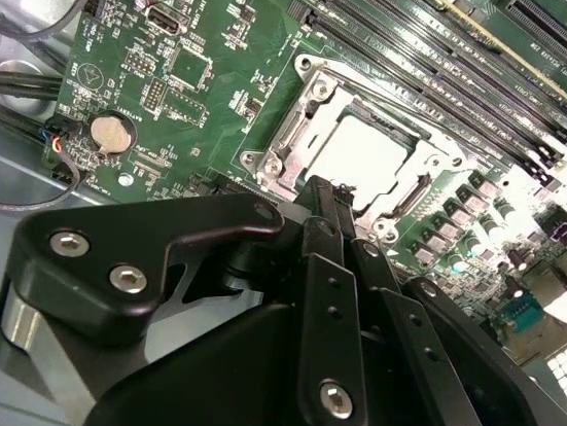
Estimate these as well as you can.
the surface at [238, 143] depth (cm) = 21.3
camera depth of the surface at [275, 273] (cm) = 11.3
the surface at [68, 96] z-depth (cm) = 20.4
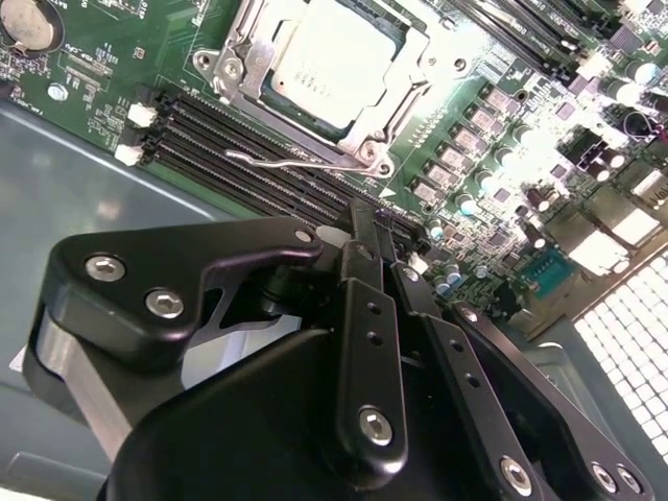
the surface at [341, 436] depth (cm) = 6.0
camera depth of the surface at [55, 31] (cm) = 16.8
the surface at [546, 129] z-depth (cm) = 19.0
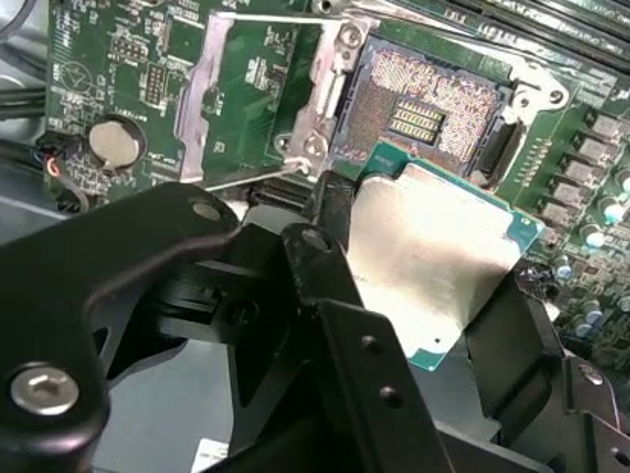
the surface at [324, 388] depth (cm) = 8.1
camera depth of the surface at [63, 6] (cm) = 24.0
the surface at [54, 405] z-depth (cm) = 6.3
